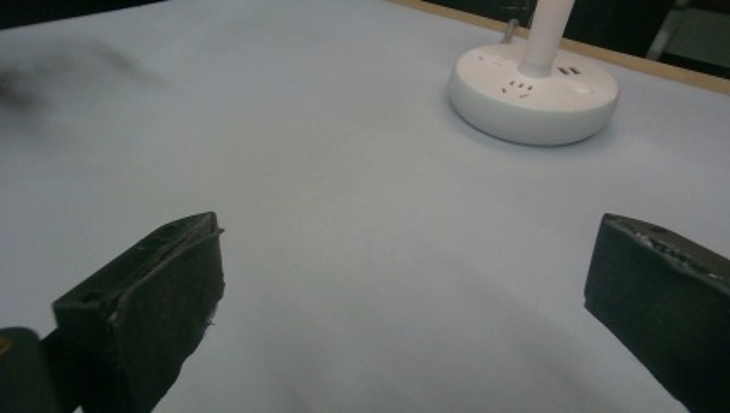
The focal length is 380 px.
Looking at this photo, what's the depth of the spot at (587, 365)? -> 147 mm
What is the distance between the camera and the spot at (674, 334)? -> 69 mm
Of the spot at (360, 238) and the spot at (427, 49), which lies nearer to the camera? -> the spot at (360, 238)
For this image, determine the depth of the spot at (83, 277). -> 177 mm
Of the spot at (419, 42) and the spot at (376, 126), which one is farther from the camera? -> the spot at (419, 42)
